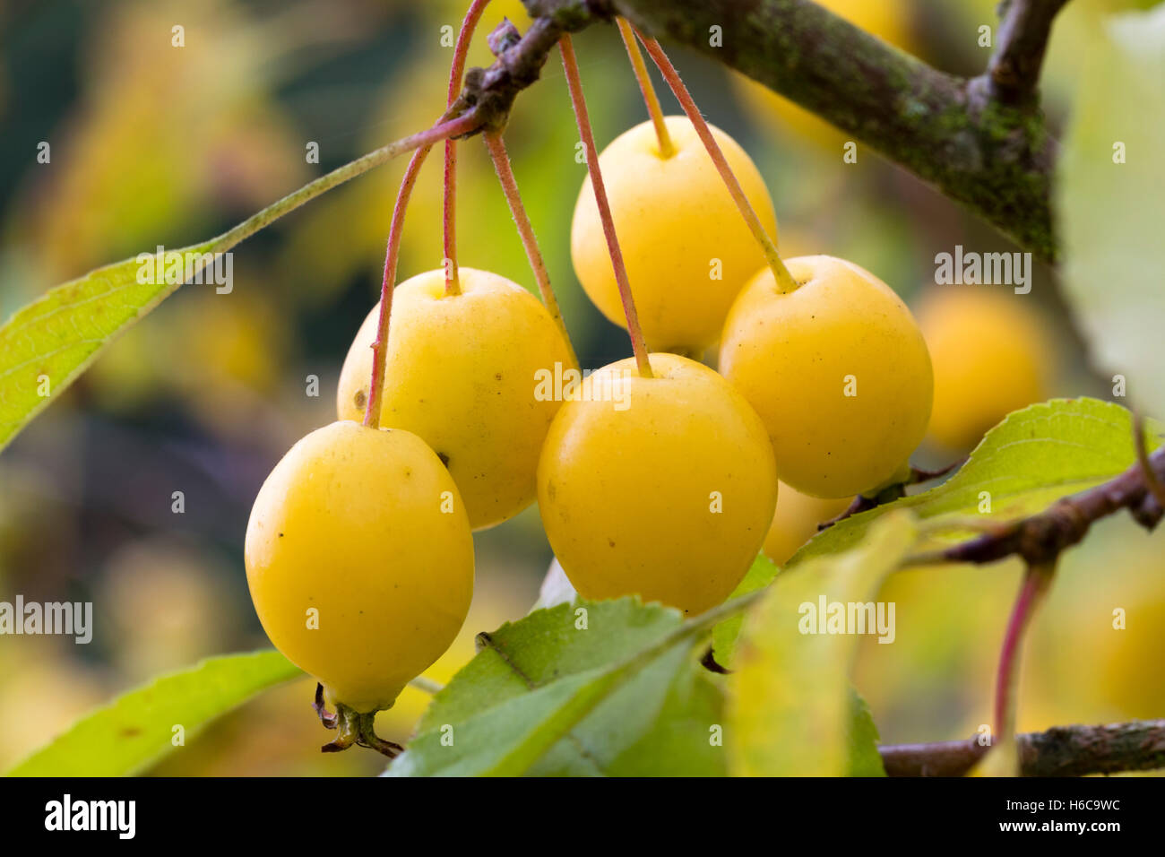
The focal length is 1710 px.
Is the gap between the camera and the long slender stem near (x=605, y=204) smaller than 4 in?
No
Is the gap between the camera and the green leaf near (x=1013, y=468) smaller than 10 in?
Yes
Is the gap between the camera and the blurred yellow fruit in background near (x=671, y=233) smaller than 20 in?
Yes
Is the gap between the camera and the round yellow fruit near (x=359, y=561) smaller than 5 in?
No
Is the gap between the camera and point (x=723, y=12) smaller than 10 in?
Yes
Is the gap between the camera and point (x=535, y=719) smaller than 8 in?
Yes
